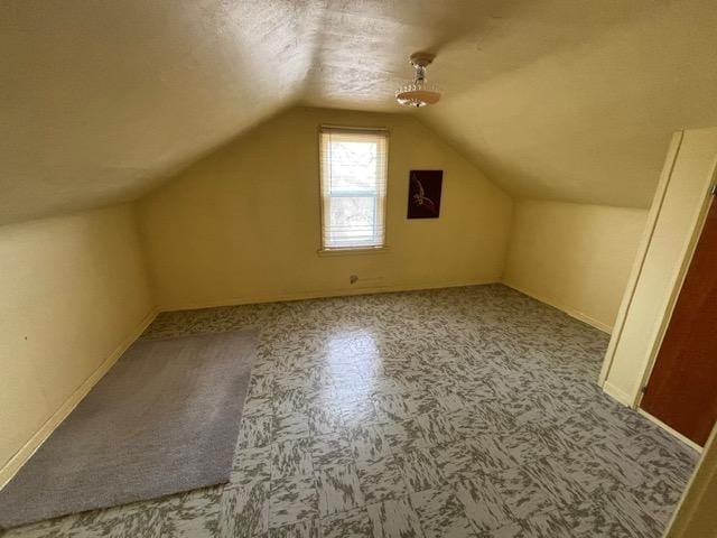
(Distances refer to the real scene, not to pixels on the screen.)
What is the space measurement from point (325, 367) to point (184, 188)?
231 cm

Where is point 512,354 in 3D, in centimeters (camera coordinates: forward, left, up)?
(251, -133, -74)

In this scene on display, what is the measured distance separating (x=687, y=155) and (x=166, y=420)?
342 cm

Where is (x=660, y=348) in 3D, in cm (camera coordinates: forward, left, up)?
(179, -185, -48)

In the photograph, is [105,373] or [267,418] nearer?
[267,418]

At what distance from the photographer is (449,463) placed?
60.6 inches

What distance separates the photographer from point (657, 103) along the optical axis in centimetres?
150

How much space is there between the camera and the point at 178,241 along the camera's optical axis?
3.10 meters

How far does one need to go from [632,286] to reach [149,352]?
370cm

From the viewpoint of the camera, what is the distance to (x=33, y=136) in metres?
0.94

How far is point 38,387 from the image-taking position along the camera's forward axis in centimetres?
165

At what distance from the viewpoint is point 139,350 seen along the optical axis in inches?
99.9

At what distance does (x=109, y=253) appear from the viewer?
2.44 meters

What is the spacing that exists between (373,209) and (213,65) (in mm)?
2489

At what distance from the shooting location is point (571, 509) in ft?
4.33

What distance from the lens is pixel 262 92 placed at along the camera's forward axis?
6.39ft

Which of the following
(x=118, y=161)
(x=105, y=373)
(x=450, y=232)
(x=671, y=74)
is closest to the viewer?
(x=671, y=74)

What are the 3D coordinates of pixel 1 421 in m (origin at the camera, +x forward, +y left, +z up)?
(1.42, 1.74, -0.74)

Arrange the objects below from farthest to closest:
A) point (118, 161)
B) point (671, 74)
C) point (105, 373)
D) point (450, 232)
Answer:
1. point (450, 232)
2. point (105, 373)
3. point (118, 161)
4. point (671, 74)

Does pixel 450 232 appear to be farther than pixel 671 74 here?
Yes

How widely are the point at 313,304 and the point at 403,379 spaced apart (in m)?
1.62

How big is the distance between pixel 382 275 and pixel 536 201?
7.01ft

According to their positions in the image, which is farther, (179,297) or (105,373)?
(179,297)
